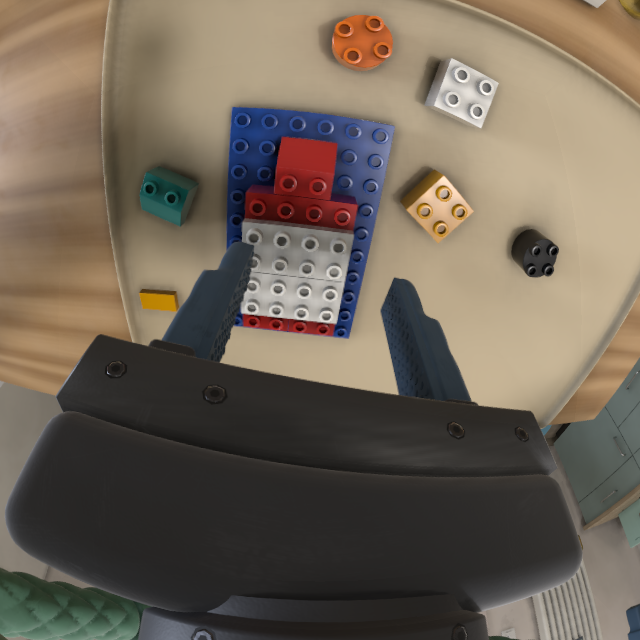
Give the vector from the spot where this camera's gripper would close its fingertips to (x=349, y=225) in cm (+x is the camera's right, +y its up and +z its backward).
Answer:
(1.7, 3.6, -3.5)

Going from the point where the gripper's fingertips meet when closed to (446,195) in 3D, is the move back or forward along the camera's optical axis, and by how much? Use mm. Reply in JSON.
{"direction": "forward", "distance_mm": 28}

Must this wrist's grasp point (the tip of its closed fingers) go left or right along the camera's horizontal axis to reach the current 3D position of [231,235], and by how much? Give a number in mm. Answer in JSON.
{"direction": "left", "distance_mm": 59}

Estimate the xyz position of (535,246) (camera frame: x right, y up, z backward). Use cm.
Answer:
(14.8, 5.0, -19.1)

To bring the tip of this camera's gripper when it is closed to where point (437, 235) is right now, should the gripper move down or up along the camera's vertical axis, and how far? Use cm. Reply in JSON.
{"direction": "up", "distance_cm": 3.3}

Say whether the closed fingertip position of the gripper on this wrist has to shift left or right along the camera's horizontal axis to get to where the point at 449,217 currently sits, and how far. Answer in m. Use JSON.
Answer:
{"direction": "right", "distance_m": 0.079}

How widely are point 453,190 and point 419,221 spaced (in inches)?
1.14

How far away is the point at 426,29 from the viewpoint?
0.134 metres

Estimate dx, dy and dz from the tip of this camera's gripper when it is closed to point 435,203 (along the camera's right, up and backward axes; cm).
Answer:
(6.9, 5.1, -3.2)

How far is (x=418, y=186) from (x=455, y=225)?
3.4 cm

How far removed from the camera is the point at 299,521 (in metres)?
0.043

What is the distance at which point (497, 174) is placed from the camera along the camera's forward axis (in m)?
0.186

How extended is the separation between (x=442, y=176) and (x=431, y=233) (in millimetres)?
37

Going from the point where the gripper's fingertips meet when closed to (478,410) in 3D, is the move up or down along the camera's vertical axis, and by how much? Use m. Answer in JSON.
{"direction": "down", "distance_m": 0.041}

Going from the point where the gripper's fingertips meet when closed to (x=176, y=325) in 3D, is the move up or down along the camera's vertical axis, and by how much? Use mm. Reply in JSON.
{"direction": "down", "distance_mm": 20}

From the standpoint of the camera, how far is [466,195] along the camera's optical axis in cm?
19.7

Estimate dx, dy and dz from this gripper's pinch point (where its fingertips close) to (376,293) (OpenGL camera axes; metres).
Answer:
(0.041, 0.001, -0.092)

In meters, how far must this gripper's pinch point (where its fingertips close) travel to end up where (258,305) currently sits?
0.070

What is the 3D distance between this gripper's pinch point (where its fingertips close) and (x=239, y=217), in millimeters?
83

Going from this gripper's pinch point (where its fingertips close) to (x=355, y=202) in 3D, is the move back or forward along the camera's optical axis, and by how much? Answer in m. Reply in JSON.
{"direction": "forward", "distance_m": 0.031}
